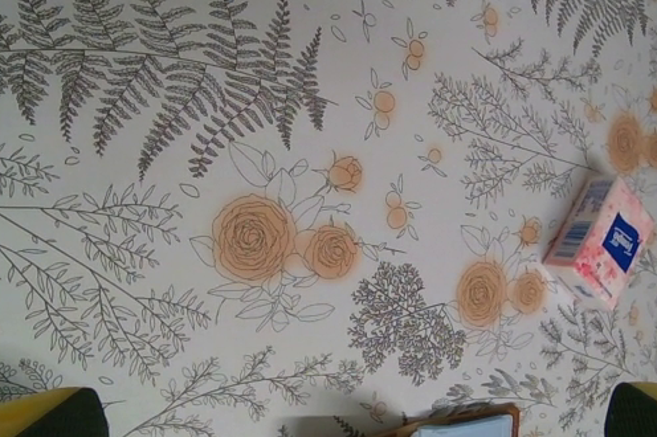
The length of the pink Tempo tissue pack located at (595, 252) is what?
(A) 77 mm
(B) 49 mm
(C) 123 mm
A
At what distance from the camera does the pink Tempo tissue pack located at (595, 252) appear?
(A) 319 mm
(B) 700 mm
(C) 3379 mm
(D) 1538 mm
A
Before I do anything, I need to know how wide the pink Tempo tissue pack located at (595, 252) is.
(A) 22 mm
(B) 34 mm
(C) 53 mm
C
